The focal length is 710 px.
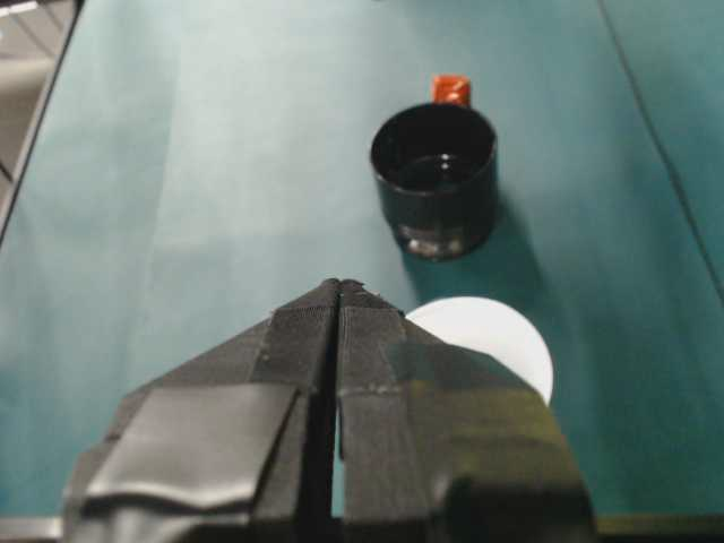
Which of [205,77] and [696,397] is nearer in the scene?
[696,397]

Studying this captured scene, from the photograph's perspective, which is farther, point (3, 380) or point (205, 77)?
point (205, 77)

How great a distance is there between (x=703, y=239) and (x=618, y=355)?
9.5 centimetres

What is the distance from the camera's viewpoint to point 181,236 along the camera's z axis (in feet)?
1.591

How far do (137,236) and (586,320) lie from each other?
0.306 m

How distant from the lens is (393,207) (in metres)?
0.382

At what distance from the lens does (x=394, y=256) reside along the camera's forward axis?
1.446 ft

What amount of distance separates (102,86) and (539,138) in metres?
0.380

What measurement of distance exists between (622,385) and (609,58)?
0.271 m

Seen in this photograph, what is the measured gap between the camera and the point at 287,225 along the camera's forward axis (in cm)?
47.3

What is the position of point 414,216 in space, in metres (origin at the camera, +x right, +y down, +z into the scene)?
(0.020, -0.047, 0.381)

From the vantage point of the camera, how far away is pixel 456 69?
0.536m

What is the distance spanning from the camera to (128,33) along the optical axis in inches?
25.76

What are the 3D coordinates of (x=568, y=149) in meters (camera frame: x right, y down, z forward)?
(0.127, -0.103, 0.467)

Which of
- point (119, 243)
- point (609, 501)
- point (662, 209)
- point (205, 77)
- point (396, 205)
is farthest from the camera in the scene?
point (205, 77)

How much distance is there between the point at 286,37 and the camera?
23.70 inches

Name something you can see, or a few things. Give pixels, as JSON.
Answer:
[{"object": "cup holder", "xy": [433, 171]}]

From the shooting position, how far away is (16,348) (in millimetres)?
453
